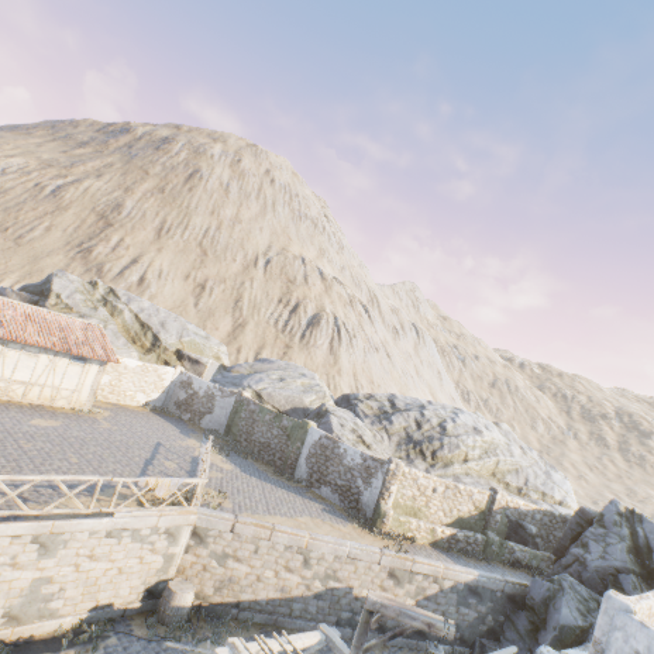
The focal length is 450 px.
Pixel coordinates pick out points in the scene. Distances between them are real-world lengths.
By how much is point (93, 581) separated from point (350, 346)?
5111 cm

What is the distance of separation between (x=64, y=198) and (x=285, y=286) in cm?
3230

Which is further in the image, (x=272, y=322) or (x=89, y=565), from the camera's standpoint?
(x=272, y=322)

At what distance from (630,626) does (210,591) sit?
43.2 ft

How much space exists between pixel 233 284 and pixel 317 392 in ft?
119

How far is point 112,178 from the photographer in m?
72.4

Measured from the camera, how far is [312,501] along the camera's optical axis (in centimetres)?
2204

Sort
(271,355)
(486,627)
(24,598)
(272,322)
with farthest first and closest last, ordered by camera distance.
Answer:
1. (272,322)
2. (271,355)
3. (486,627)
4. (24,598)

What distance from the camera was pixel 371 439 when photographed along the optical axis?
2811cm

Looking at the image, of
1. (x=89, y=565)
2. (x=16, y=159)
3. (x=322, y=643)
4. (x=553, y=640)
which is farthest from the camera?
(x=16, y=159)

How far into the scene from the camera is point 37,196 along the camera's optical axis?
6390cm

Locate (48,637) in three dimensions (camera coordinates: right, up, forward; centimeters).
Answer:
(-782, -879, 1309)

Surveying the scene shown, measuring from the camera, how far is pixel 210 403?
101ft

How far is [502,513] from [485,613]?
5291 mm

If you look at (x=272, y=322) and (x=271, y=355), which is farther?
(x=272, y=322)

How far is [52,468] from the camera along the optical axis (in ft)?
53.9

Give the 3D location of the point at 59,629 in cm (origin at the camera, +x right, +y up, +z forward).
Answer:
(-761, -868, 1327)

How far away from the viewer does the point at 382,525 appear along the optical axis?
2023 centimetres

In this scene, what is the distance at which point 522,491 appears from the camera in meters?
28.2

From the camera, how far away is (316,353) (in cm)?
5857

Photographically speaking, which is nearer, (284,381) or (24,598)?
(24,598)

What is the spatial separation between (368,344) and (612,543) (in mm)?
49920

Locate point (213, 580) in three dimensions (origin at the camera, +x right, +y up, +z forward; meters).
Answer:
(-4.05, -9.15, 16.41)
